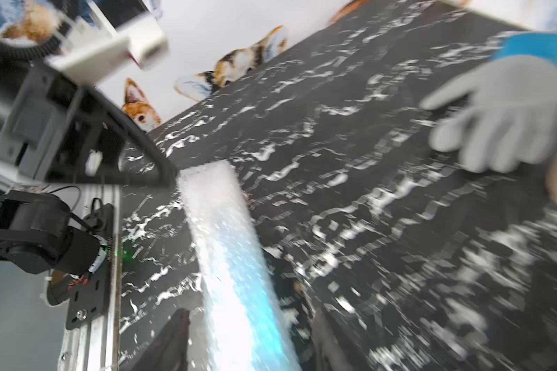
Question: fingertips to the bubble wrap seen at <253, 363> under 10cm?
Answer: No

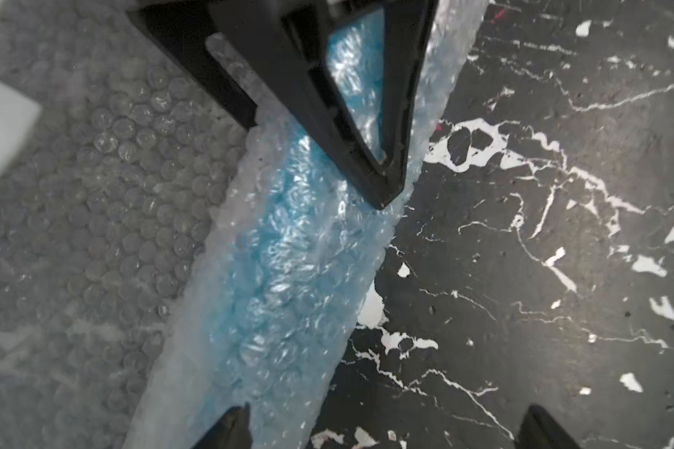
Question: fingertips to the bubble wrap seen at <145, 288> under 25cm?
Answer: Yes

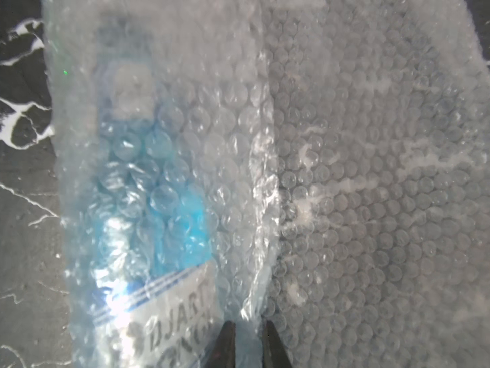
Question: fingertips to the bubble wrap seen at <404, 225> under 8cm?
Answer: No

